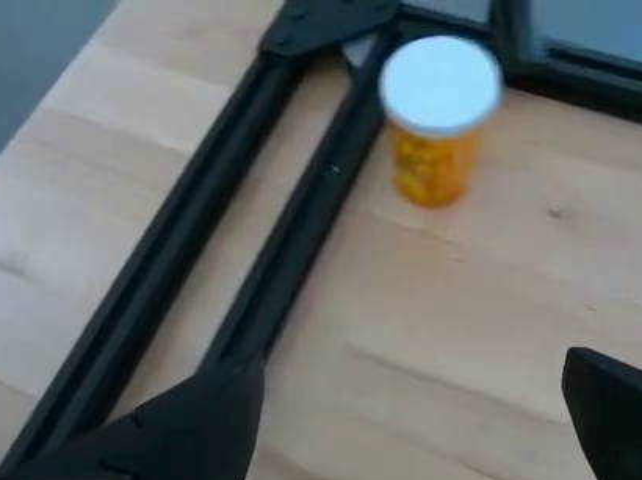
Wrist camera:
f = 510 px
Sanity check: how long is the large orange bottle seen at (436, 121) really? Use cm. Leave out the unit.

7.4

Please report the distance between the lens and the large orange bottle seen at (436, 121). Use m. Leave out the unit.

0.194

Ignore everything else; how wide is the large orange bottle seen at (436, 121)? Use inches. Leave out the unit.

1.6

